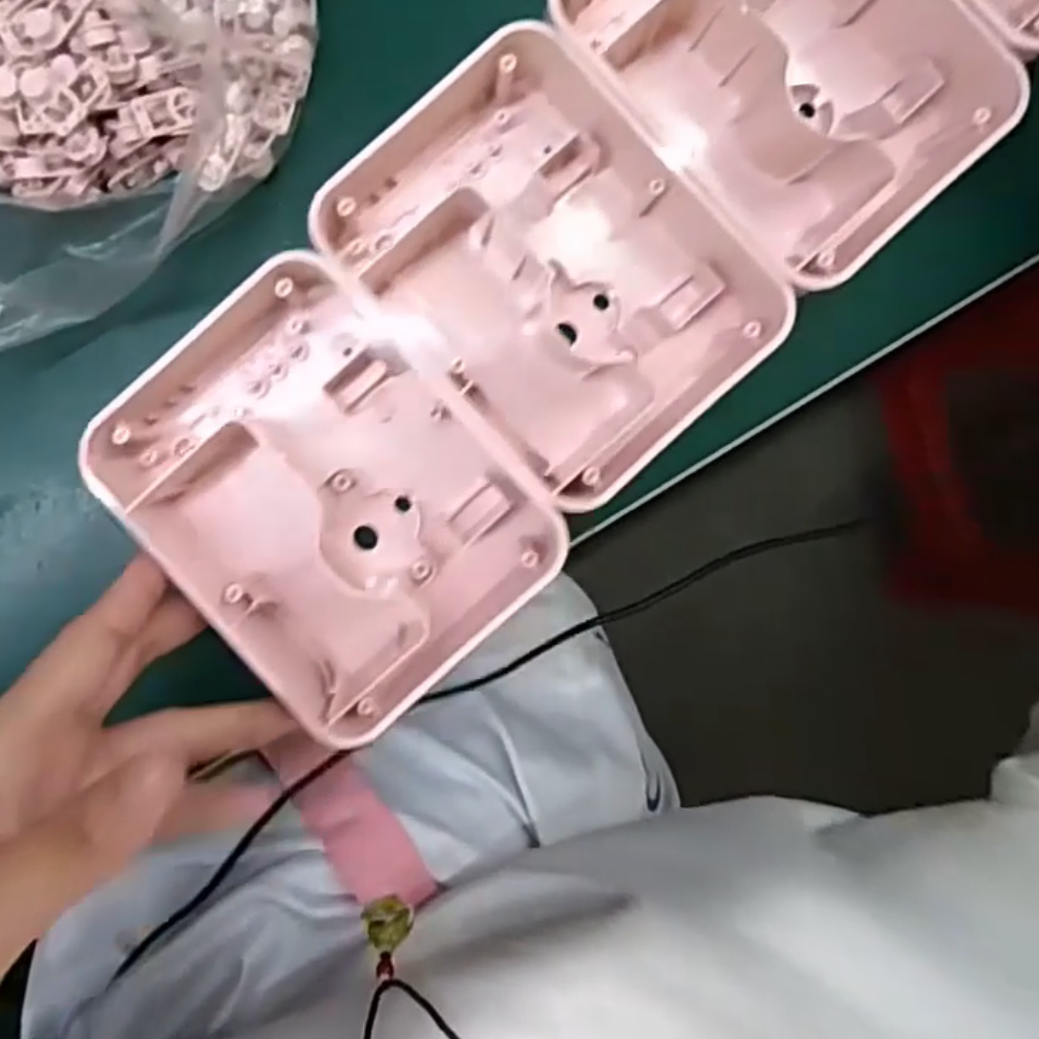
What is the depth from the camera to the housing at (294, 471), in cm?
26.9
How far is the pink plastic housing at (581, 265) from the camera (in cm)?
26.9
